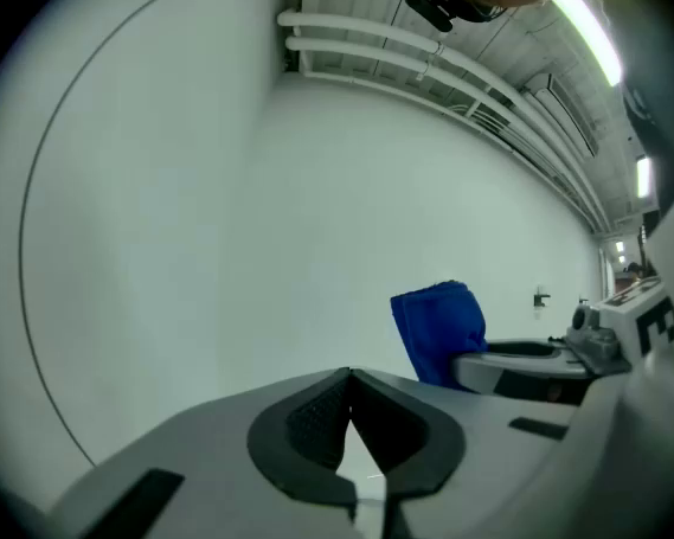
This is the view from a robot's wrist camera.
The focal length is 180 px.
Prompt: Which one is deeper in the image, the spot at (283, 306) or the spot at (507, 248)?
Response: The spot at (507, 248)

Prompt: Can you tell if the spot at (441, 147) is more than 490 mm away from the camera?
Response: Yes

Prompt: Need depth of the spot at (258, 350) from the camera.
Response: ~694 mm

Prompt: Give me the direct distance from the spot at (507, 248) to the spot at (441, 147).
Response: ~885 mm

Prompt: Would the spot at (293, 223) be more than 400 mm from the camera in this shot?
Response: Yes

